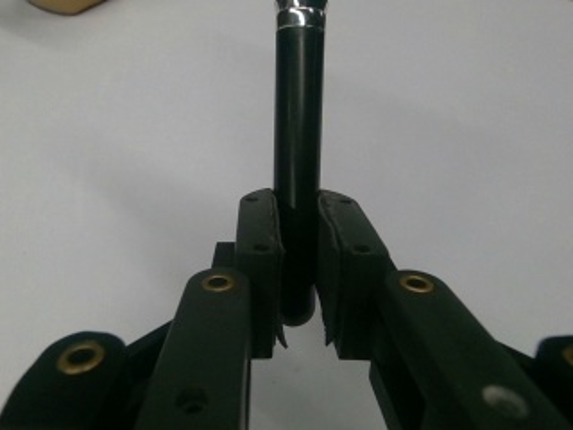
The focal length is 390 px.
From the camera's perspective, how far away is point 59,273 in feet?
0.475

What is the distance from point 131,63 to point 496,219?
21.7 cm

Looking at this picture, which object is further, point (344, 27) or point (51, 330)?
point (344, 27)

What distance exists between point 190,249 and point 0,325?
71 mm

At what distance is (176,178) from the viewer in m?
0.177

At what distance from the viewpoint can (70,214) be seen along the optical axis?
0.533 ft

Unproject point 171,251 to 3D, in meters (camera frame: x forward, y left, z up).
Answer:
(0.152, 0.046, -0.015)

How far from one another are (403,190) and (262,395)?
0.343 feet

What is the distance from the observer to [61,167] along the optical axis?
17.9 centimetres

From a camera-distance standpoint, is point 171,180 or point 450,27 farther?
point 450,27

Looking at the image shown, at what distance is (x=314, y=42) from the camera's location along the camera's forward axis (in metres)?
0.082

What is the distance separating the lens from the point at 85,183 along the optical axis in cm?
17.3

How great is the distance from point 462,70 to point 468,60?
0.013 metres

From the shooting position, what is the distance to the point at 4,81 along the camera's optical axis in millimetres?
220

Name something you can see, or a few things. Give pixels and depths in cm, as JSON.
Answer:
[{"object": "handle", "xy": [299, 135], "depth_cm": 8.5}]

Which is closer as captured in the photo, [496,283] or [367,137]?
[496,283]

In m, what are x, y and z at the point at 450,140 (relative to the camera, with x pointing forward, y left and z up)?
(0.196, -0.080, 0.037)

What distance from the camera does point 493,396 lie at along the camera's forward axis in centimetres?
4.5
